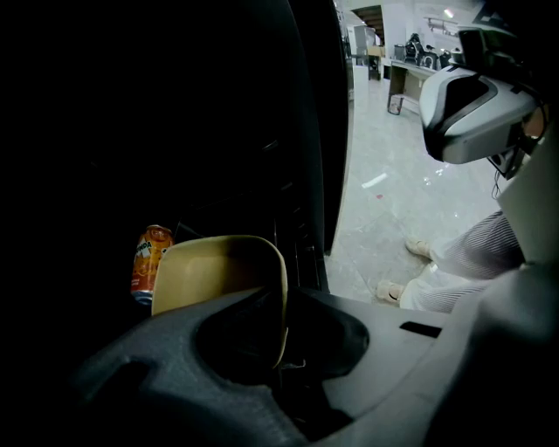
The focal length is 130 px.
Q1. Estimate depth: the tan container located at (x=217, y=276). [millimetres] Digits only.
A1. 139

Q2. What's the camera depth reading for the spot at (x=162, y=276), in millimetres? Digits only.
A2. 129

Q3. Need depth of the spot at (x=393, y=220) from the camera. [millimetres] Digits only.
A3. 645

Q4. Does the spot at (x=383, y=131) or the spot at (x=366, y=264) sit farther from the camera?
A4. spot at (x=383, y=131)

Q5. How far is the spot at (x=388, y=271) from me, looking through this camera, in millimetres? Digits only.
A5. 539

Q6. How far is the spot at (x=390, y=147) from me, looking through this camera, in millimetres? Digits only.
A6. 910

